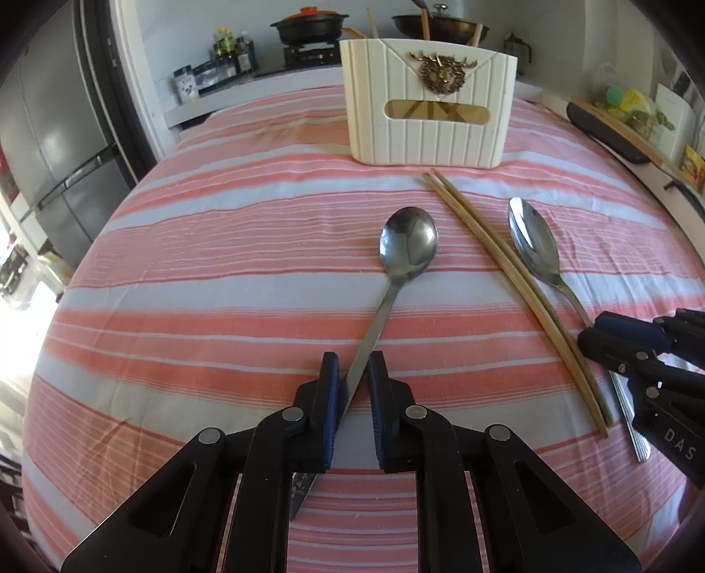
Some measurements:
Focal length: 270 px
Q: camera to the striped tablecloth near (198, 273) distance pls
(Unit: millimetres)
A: 170 mm
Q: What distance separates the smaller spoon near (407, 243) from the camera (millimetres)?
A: 150 mm
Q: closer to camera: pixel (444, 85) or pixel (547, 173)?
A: pixel (444, 85)
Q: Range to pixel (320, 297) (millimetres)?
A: 150 mm
